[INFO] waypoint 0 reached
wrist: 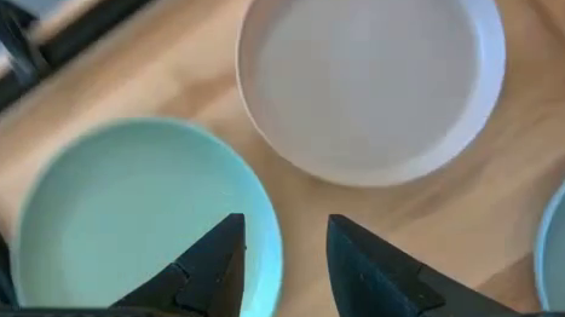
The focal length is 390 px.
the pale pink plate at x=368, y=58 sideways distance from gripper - right: 2.9 inches
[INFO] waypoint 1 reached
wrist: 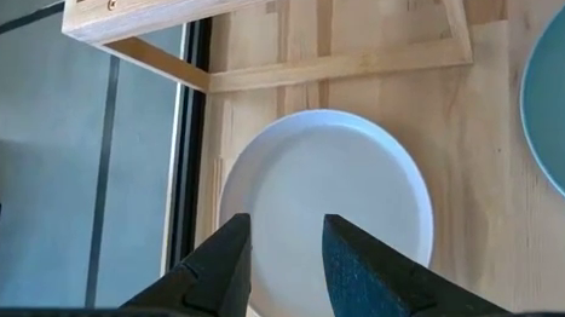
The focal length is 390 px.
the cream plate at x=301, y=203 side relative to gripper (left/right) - right
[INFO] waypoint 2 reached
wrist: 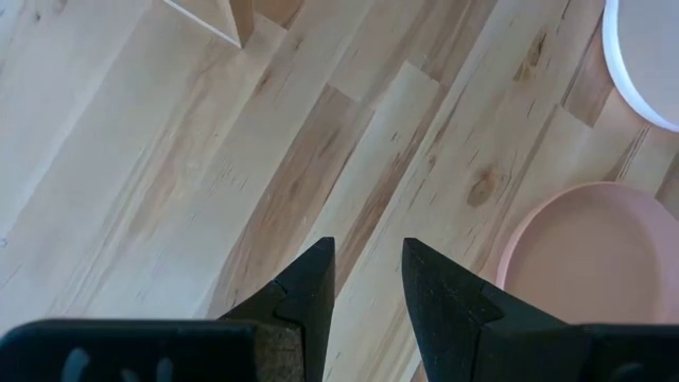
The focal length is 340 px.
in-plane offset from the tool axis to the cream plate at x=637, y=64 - right: 10.1 inches, up: 2.4 inches
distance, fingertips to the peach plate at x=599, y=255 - 11.7 inches
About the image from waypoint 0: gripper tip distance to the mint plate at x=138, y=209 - 8.8 inches
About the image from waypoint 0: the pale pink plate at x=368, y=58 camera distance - 11.6 inches
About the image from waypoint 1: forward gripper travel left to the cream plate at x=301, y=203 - 8.5 inches
